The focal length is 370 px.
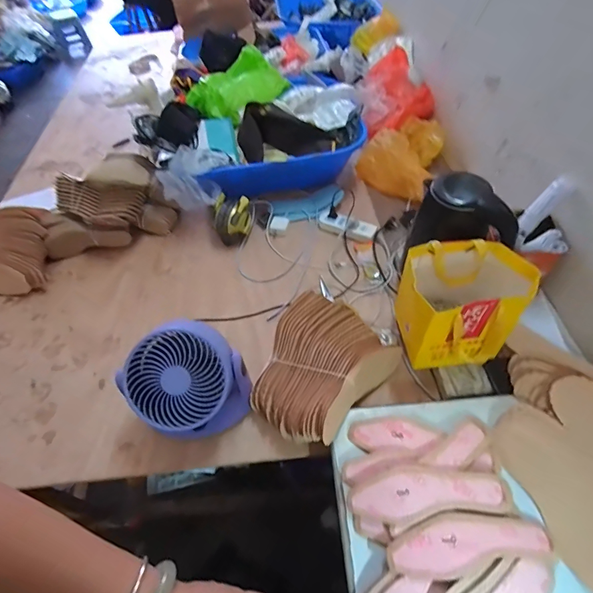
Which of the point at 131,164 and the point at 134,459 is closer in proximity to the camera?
the point at 134,459

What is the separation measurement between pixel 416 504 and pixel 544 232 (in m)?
0.60

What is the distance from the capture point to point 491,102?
1.01m

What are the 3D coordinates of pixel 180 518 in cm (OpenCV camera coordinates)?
(-37.6, 71.7, 121.3)

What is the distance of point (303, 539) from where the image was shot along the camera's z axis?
1181 mm

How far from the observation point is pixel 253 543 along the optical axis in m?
1.20

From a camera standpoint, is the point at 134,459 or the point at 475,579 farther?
the point at 134,459

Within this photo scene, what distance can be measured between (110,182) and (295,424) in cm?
78.5

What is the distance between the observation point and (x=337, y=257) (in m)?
1.00

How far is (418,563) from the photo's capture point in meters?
0.53

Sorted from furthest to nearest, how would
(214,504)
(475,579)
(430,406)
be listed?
1. (214,504)
2. (430,406)
3. (475,579)

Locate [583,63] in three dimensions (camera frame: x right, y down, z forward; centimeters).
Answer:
(53.0, -43.0, 68.8)

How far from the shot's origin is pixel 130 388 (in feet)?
2.03

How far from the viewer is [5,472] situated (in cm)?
71.0

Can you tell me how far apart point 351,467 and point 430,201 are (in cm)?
52.0

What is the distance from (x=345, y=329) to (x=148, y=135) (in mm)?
789

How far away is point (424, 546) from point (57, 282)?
1.03m

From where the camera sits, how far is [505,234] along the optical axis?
27.87 inches

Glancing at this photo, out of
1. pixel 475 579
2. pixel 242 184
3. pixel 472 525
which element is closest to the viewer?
pixel 475 579

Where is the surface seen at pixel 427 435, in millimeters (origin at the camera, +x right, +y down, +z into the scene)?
(227, 241, 654)

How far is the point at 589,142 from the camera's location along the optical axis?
2.299 feet

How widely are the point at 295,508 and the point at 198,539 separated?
323 mm

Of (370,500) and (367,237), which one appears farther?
(367,237)
